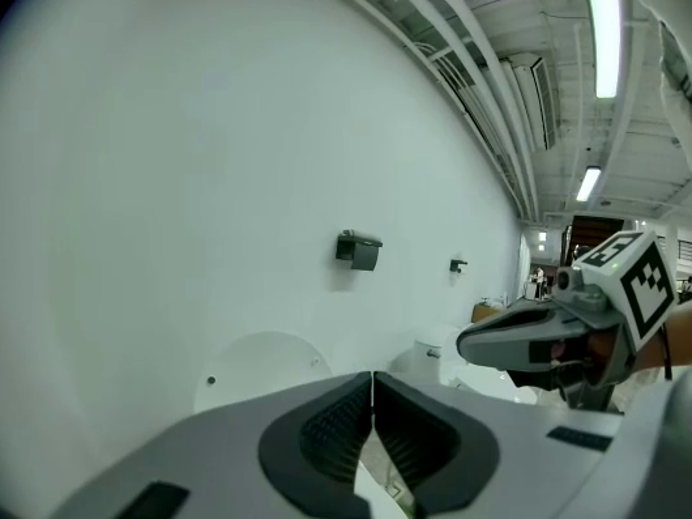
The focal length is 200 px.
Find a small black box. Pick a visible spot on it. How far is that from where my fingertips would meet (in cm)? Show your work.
Where the fingertips would meet: pixel (384, 366), depth ≈ 11.0 cm
Small black box: pixel (359, 250), depth ≈ 76.4 cm
Ahead = object depth − fingertip depth = 76.4 − 11.0 = 65.4 cm
Right of the fingertips ≈ -5.2 cm
Down from the fingertips ≈ -15.4 cm
Distance = √(ahead² + right² + down²) = √(65.4² + (-5.2)² + (-15.4)²) = 67.4 cm
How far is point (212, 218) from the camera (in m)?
0.492
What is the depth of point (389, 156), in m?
0.931
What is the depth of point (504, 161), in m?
2.053
